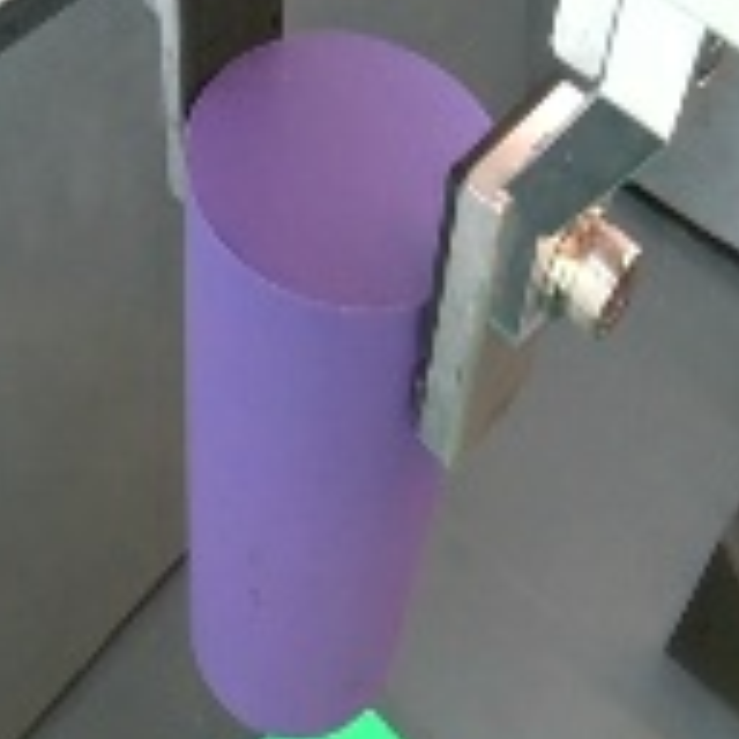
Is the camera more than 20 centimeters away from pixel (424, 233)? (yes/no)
no
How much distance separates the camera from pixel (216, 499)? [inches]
About 6.4 inches.
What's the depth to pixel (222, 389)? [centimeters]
The camera is 14.4 centimeters from pixel (222, 389).
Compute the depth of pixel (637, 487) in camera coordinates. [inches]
The depth is 20.4 inches.
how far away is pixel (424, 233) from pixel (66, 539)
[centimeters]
Around 33.9 centimeters, point to point.
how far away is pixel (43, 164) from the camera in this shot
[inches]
16.9 inches, roughly.
